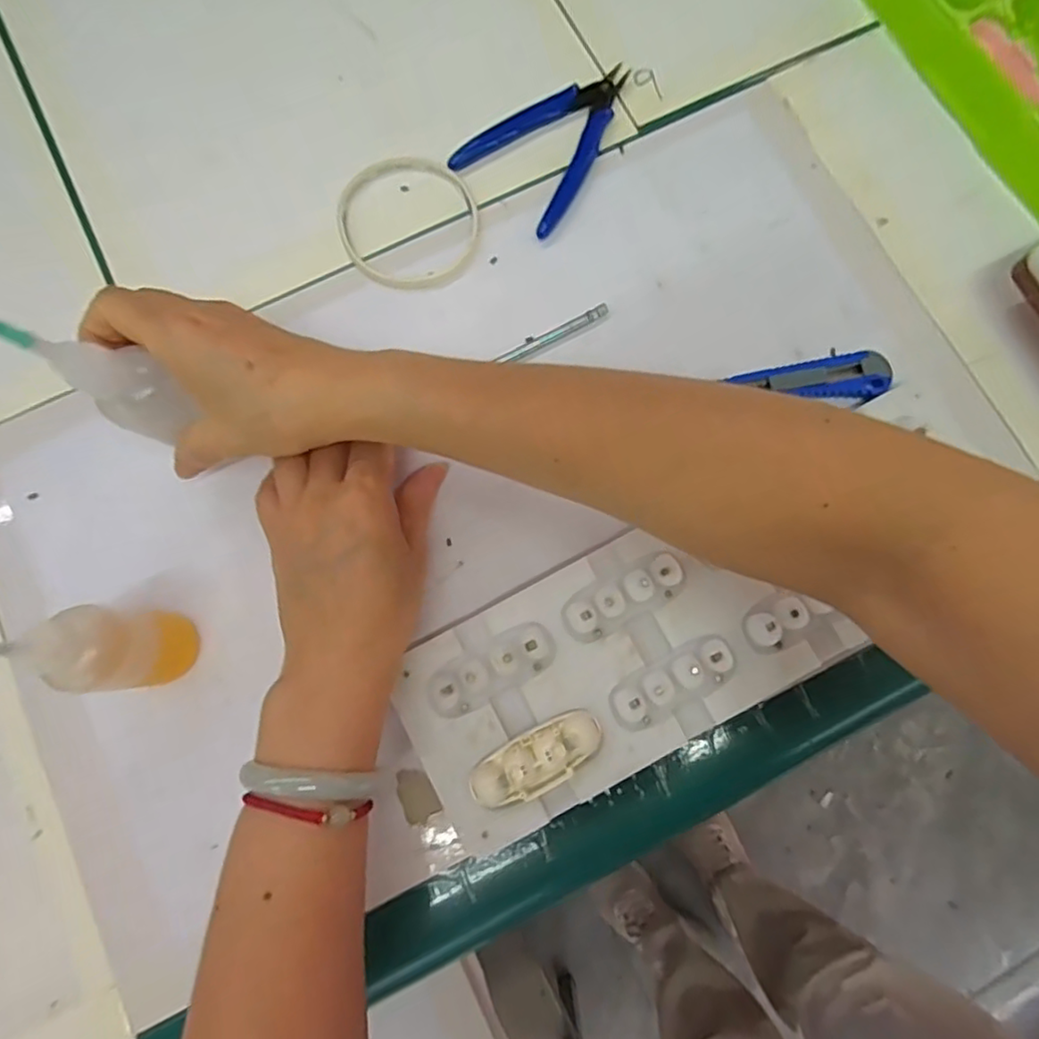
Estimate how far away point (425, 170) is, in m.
0.36
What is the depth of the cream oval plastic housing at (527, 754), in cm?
28.4
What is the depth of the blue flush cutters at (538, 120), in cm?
37.1
